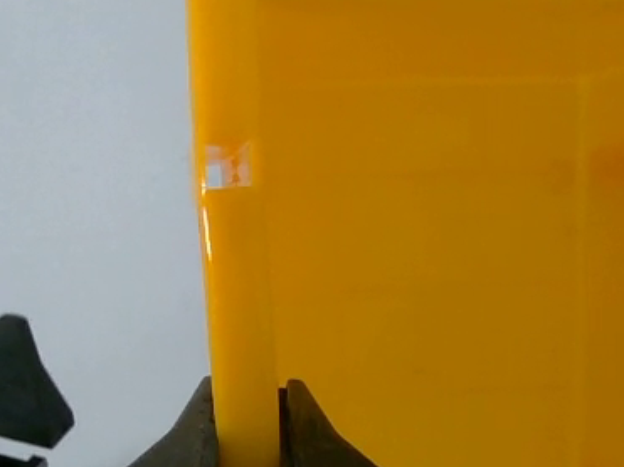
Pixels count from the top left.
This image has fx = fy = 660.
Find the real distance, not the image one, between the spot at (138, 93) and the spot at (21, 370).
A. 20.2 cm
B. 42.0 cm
B
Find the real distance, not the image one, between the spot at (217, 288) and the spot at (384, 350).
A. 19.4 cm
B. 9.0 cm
B
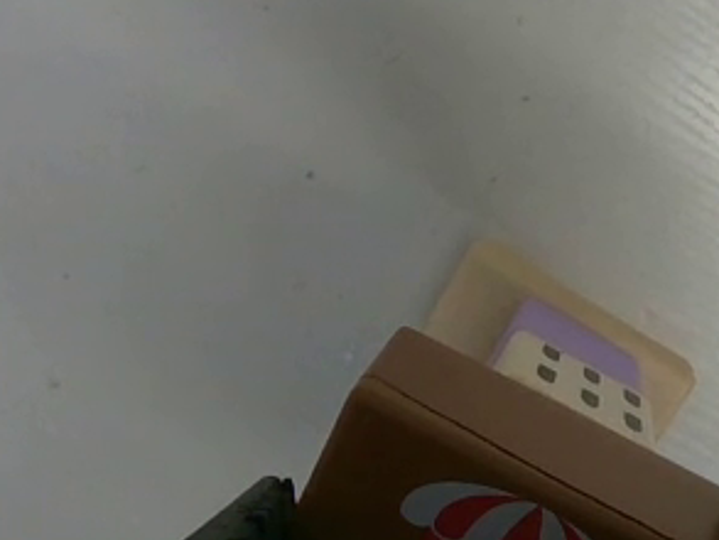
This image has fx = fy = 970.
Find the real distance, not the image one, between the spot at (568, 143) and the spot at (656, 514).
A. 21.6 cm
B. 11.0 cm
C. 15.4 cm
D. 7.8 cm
B
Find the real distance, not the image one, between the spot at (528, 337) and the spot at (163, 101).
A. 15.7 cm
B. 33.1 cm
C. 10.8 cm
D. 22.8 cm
C
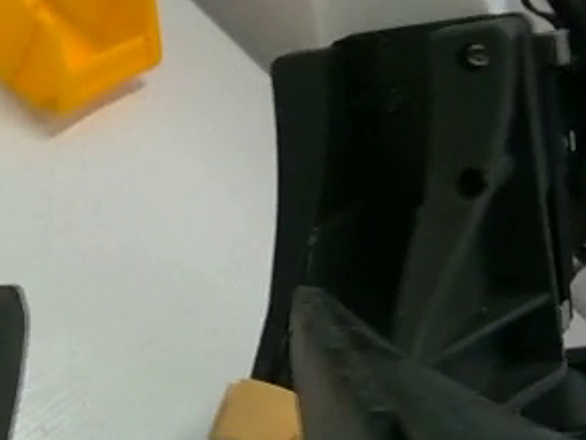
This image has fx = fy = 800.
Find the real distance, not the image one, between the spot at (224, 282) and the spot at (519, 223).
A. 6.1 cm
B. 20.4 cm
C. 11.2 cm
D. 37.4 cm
D
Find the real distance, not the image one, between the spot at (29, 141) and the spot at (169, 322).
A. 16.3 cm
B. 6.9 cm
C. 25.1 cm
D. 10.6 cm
A
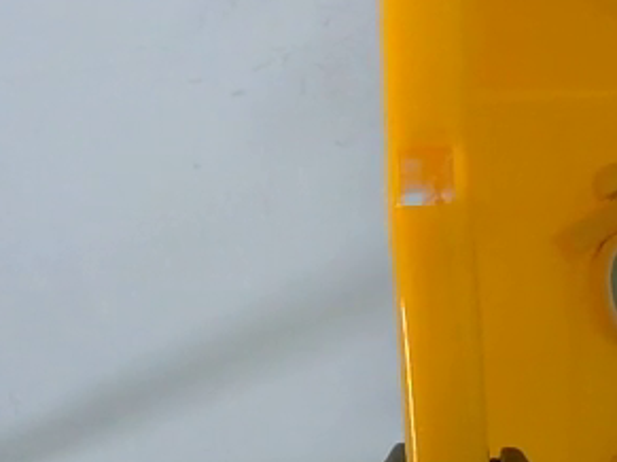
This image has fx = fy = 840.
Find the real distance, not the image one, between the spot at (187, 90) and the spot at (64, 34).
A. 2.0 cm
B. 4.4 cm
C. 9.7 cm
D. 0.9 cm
C
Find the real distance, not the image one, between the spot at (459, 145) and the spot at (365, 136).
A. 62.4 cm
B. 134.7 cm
A
